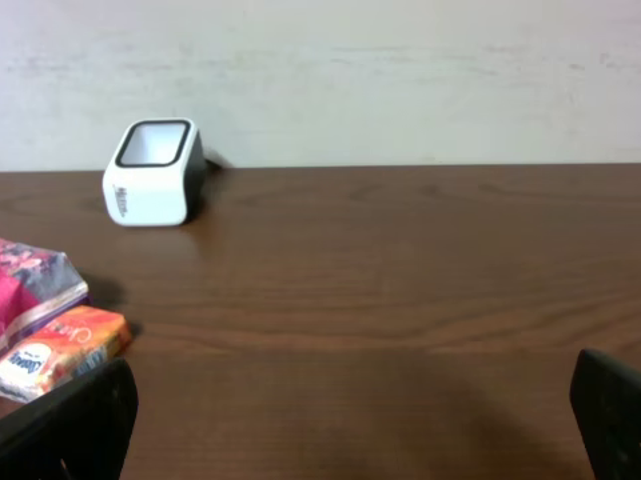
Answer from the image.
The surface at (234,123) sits 59.1cm from the camera.
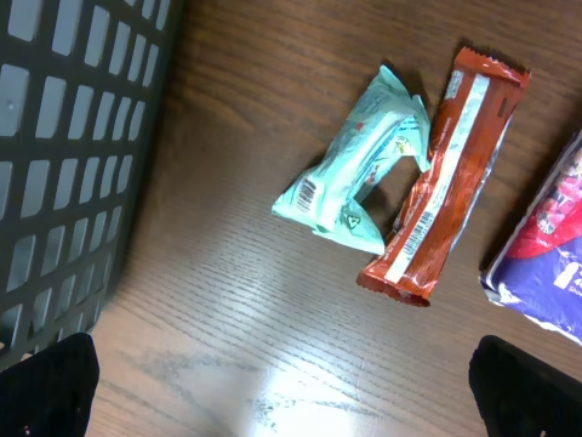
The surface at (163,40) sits 25.7cm from the camera.
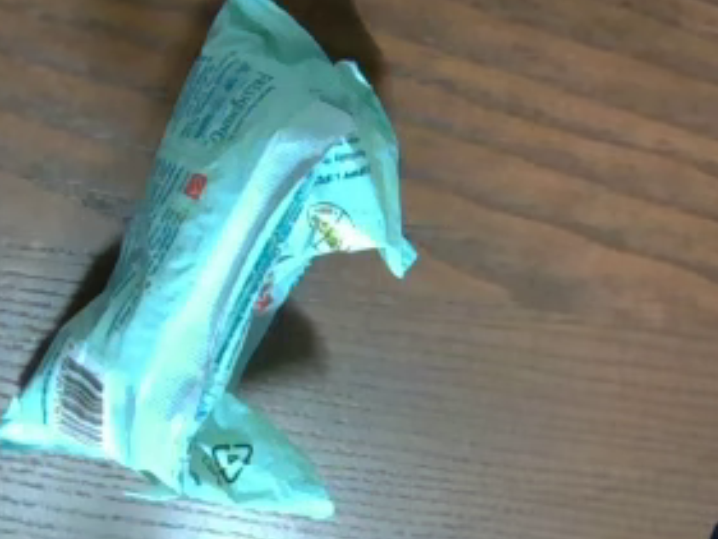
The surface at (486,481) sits 24.1cm from the camera.
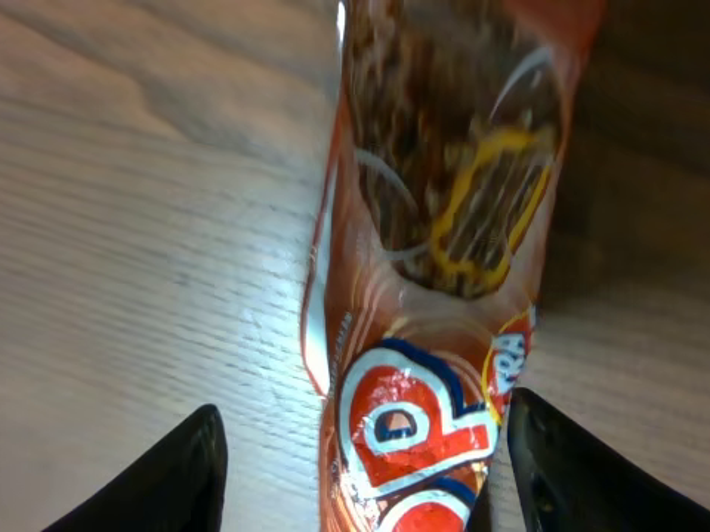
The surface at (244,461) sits 14.7cm from the camera.
